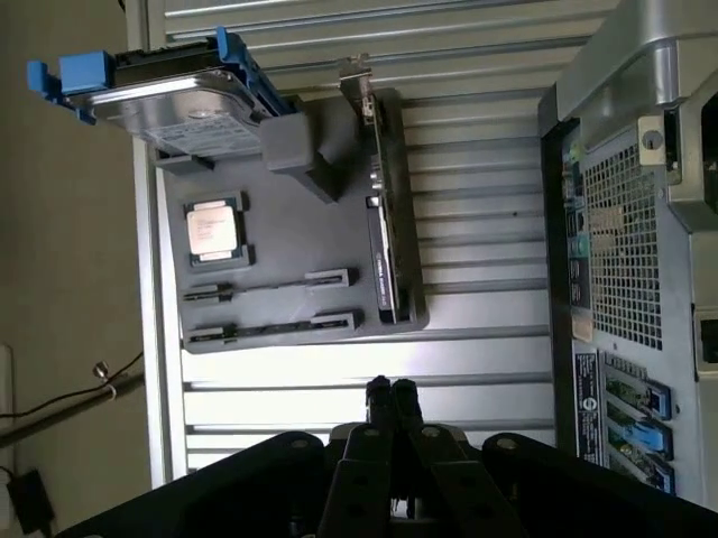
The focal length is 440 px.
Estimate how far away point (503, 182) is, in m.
0.362
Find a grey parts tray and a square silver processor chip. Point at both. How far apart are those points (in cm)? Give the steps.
Grey parts tray: at (263, 296), depth: about 37.9 cm
Square silver processor chip: at (210, 219), depth: about 37.2 cm
Gap in the image plane: about 7.8 cm
Depth gap = 37.9 - 37.2 = 0.7 cm
Straight-line distance = sqrt(gap in the image plane^2 + depth gap^2) = sqrt(7.8^2 + 0.7^2) = 7.8 cm
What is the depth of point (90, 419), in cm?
134.3
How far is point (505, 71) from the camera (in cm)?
36.0
